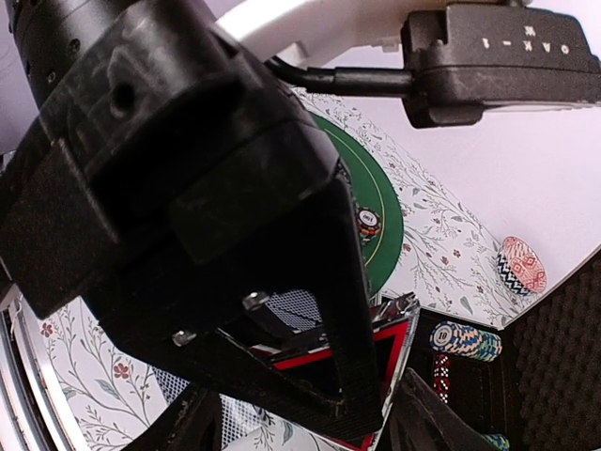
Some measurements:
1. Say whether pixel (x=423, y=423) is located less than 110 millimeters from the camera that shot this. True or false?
True
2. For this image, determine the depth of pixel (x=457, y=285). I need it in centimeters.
~45.2 centimeters
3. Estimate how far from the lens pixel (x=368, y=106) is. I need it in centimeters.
~69.5 centimeters
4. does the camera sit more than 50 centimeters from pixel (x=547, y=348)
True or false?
False
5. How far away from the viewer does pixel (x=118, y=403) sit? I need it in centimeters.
~22.8 centimeters
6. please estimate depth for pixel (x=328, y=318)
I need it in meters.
~0.068 meters
